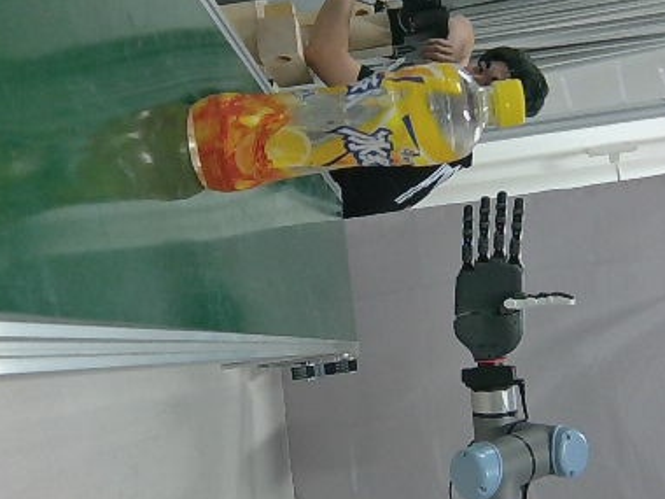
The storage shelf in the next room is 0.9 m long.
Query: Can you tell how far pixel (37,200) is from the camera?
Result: 0.311 meters.
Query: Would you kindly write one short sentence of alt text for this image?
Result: A sideways view of a yellow-capped drink bottle on a shiny green surface, with a black robotic hand and a person in the background.
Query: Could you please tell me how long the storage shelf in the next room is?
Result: The storage shelf in the next room is 0.9 m long.
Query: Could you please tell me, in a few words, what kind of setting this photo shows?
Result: An indoor robotics workspace
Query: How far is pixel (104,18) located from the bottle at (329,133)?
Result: 0.162 meters.
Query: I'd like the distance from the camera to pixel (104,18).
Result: 0.408 meters.
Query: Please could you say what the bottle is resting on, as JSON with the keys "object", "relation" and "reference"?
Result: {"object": "bottle", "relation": "on", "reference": "green tabletop"}
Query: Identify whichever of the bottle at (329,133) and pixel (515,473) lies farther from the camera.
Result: Pixel (515,473).
